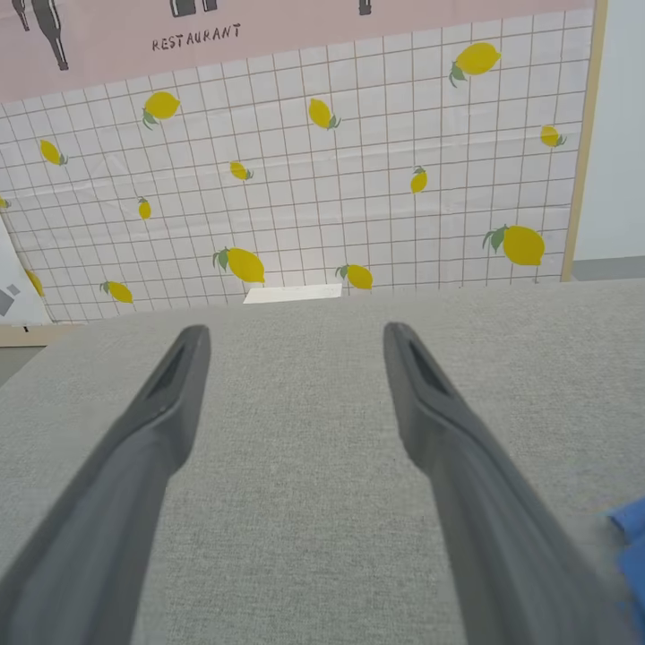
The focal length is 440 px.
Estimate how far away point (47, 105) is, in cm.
90.0
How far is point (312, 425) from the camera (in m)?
0.291
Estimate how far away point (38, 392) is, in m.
0.400
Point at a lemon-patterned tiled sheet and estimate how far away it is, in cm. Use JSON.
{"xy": [357, 164], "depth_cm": 86.1}
